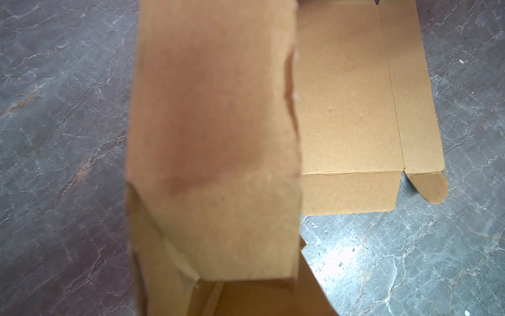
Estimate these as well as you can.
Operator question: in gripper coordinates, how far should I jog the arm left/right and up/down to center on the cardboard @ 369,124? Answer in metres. You'd move 0.131 metres right and 0.031 metres up.
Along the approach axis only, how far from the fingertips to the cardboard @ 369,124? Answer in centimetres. 12.4 centimetres ahead.
